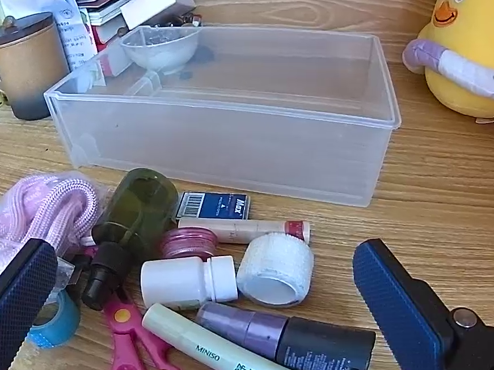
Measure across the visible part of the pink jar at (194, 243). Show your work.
Actual size ≈ 3.3 cm
Edges: (160, 243), (218, 243)
Size in the image = 218 - 160 = 58 px
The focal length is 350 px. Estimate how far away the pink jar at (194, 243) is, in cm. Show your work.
Depth = focal length × actual size / size in the image = 350 × 3.3 / 58 = 19.9 cm
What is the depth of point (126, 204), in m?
0.21
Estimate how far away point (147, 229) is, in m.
0.20
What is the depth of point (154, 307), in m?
0.16
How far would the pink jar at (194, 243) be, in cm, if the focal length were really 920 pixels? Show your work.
Depth = focal length × actual size / size in the image = 920 × 3.3 / 58 = 52.3 cm
